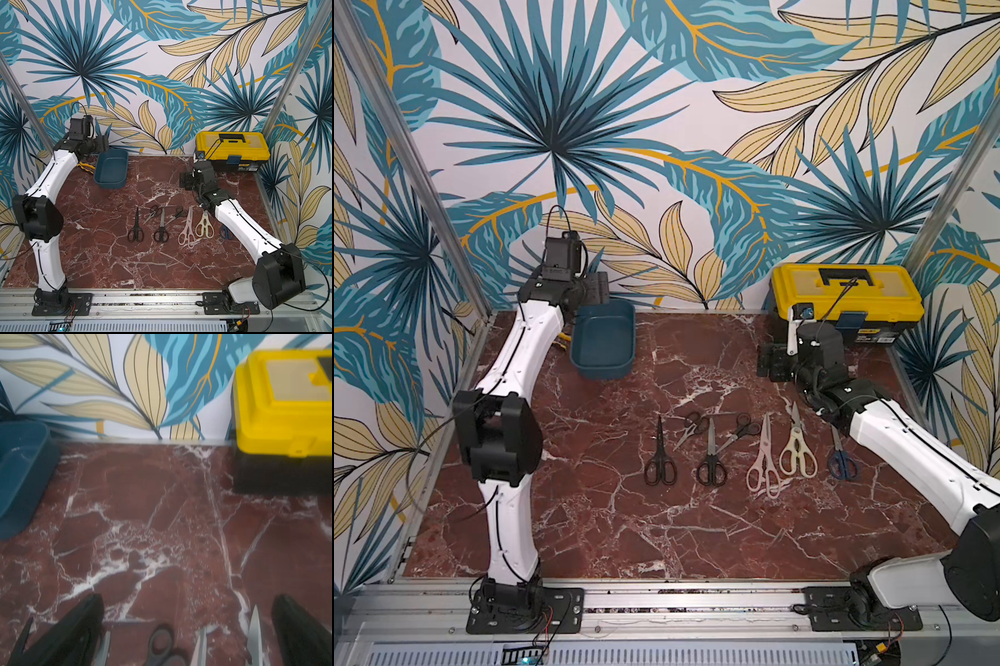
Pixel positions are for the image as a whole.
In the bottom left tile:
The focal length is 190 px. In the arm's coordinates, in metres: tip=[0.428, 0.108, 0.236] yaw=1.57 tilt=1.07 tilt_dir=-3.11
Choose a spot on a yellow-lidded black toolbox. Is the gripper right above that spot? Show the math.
Yellow-lidded black toolbox: at (329, 417)
Spot straight below the gripper: (193, 624)
Gap right in the picture ≈ 0.164 m
Gap up in the picture ≈ 0.186 m
Picture right, in the arm's axes = (cos(yaw), sin(yaw)) = (cos(1.57), sin(1.57)) = (0.001, 1.000)
Picture up, in the arm's axes = (-sin(yaw), cos(yaw)) = (-1.000, 0.001)
Move = gap right × picture right + gap up × picture up = 0.164 × (0.001, 1.000) + 0.186 × (-1.000, 0.001) = (-0.186, 0.164) m
Goal = tip + move = (0.428, 0.108) + (-0.186, 0.164) = (0.242, 0.272) m
Distance to move = √((-0.186)² + 0.164²) = 0.248 m
Lined up (within 0.02 m)? 0.248 ≥ 0.02, so no
